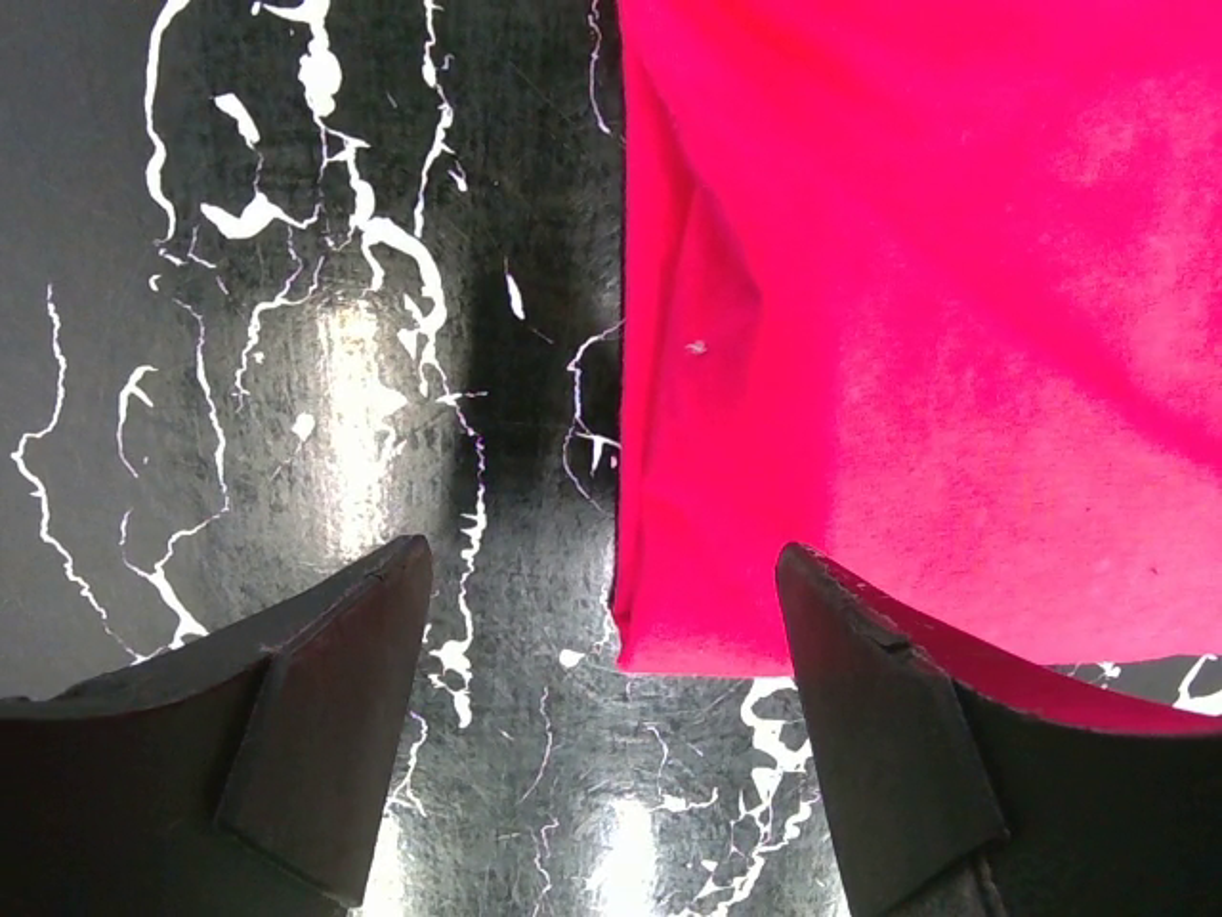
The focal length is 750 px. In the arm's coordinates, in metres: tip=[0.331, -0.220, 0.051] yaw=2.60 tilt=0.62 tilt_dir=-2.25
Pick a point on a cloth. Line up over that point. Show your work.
Cloth: pixel (923, 344)
Spot straight below the gripper: (591, 501)
Gap right in the image ≈ 0.074 m
Gap up in the image ≈ 0.041 m
Image right, in the arm's axes = (cos(yaw), sin(yaw)) = (cos(2.60), sin(2.60)) = (-0.857, 0.516)
Image up, in the arm's axes = (-sin(yaw), cos(yaw)) = (-0.516, -0.857)
Move = gap right · image right + gap up · image up = 0.074 · (-0.857, 0.516) + 0.041 · (-0.516, -0.857) = (-0.085, 0.003) m
Target = tip + move = (0.331, -0.220) + (-0.085, 0.003) = (0.246, -0.217) m
Distance to move = √((-0.085)² + 0.003²) = 0.085 m
Lined up before moving (within 0.02 m)? 0.085 ≥ 0.02, so no
